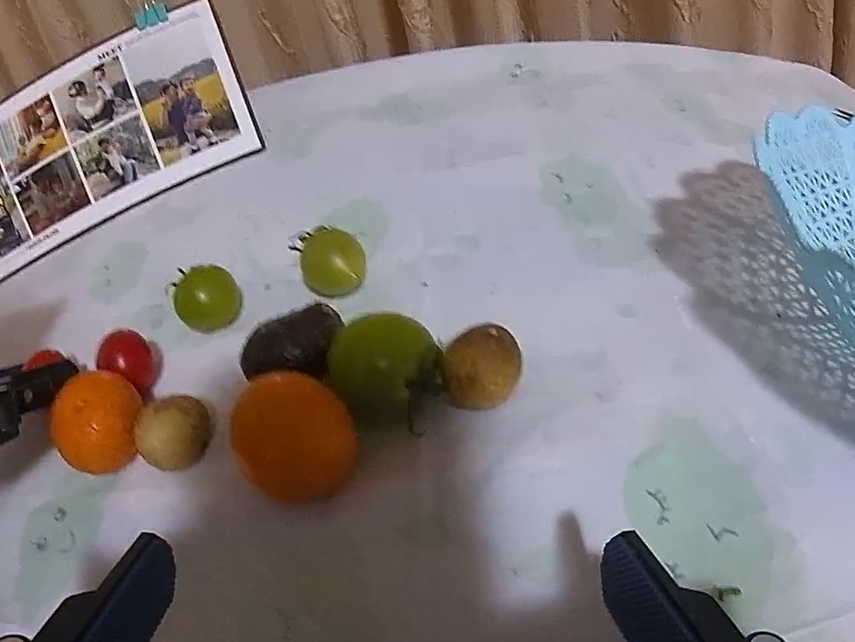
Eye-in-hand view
1. With x increasing to the right across the image, is the x-coordinate of the orange at (295, 445) greater than that of the red tomato at (124, 352)?
yes
2. To centre the red tomato at (124, 352) in view, should the wrist camera pan right or left?
left
